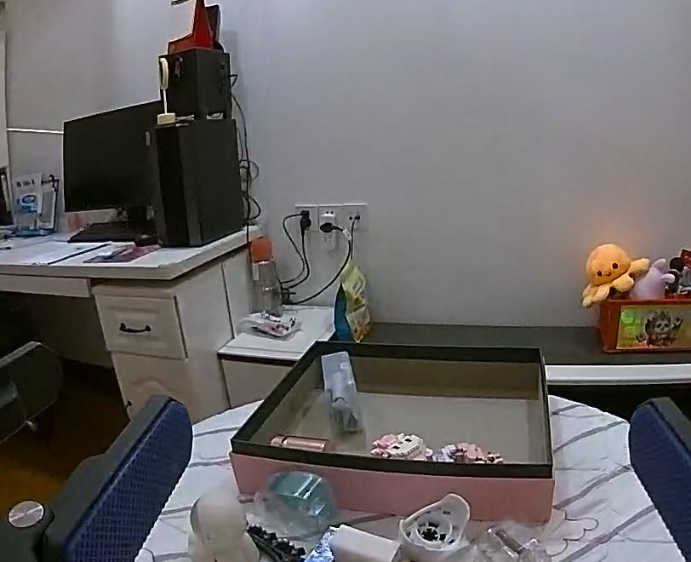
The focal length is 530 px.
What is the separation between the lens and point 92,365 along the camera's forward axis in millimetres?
2251

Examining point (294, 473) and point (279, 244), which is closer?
point (294, 473)

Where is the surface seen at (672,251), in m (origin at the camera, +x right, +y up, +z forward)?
(0.956, 0.078, 1.327)

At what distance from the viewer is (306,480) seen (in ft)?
1.26

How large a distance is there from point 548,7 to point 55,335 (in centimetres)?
247.6

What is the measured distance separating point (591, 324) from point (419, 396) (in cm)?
109.1

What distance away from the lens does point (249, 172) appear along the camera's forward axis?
1686 mm

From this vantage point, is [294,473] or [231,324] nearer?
[294,473]

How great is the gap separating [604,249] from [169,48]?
1.38 m

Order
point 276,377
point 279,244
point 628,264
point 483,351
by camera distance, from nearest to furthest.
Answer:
point 483,351 < point 628,264 < point 276,377 < point 279,244

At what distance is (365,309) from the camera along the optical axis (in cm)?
158.5

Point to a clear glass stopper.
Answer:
[516, 553]

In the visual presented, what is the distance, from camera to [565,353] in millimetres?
1310

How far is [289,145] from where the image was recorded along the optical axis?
1.62 meters

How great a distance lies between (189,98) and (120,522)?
148.6 cm

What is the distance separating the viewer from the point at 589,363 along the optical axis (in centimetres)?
123.8

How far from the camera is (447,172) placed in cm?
148.6

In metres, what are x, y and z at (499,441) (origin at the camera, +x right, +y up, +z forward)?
(0.147, -0.158, 0.481)
